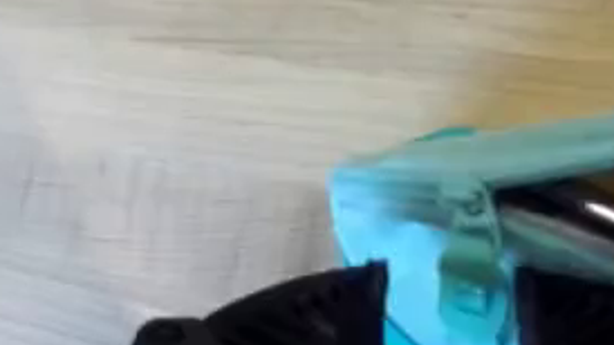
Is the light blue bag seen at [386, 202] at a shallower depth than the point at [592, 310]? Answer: Nope.
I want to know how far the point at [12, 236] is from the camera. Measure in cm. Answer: About 34.2 cm.
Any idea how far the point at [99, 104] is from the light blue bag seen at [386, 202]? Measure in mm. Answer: About 162 mm.
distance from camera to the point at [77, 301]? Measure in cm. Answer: About 32.5 cm.
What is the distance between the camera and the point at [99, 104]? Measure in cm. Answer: About 34.1 cm.
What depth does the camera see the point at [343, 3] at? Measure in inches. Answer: About 12.3 in.
